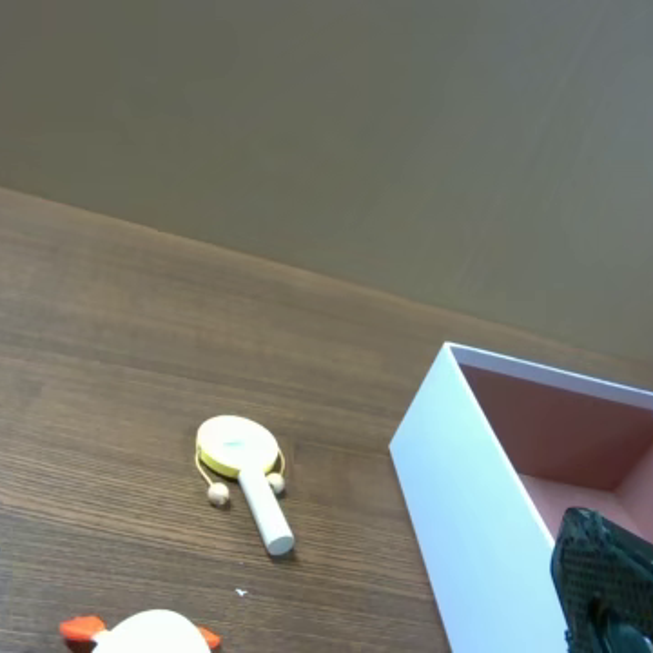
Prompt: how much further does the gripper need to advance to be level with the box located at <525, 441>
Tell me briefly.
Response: Roughly 25.9 cm ahead of the tips.

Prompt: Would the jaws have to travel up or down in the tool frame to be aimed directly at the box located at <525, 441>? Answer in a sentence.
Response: Go down.

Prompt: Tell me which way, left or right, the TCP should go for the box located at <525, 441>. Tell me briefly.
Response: Should be right.

